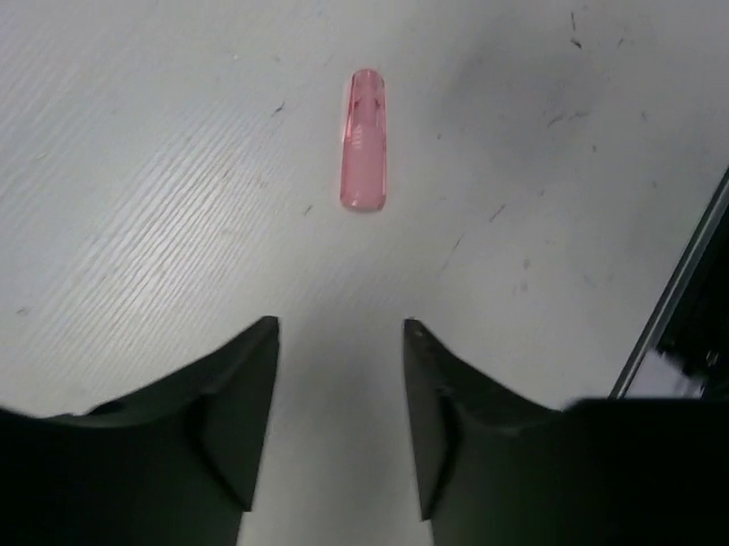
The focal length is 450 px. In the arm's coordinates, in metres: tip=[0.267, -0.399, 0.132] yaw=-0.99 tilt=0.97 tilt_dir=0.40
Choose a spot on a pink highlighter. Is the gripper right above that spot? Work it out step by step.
Pink highlighter: pixel (366, 156)
Where the gripper would land: (297, 317)
Gap right in the image ≈ 0.038 m
Gap up in the image ≈ 0.096 m
Image right, in the arm's axes = (cos(yaw), sin(yaw)) = (cos(-0.99), sin(-0.99)) = (0.549, -0.836)
Image up, in the arm's axes = (-sin(yaw), cos(yaw)) = (0.836, 0.549)
Move = gap right × image right + gap up × image up = 0.038 × (0.549, -0.836) + 0.096 × (0.836, 0.549) = (0.101, 0.021) m
New position = tip + move = (0.267, -0.399) + (0.101, 0.021) = (0.368, -0.378) m
Distance to move = √(0.101² + 0.021²) = 0.103 m
Lined up (within 0.02 m)? 0.103 ≥ 0.02, so no
